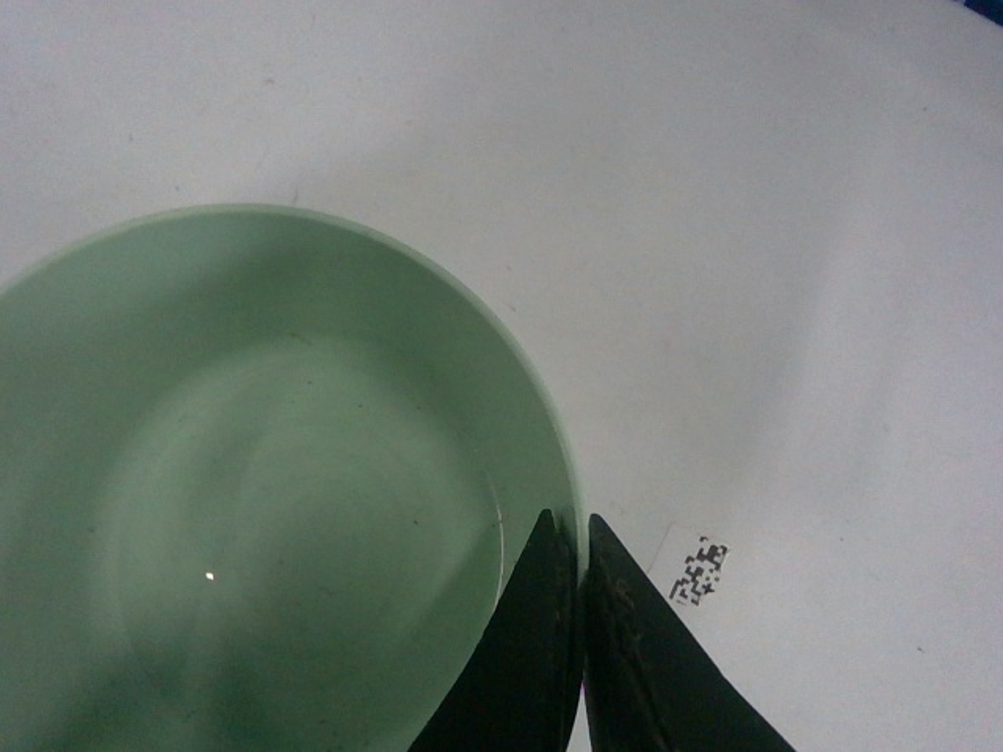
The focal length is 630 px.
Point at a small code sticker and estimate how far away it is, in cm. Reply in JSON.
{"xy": [701, 572], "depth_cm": 16.5}
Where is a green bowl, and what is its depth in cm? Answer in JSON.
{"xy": [268, 502], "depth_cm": 13.5}
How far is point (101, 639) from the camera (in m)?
0.13
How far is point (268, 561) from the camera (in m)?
0.13
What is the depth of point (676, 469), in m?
0.17
